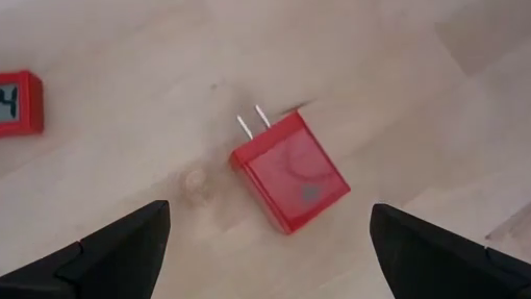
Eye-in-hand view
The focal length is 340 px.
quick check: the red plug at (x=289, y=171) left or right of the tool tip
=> Right.
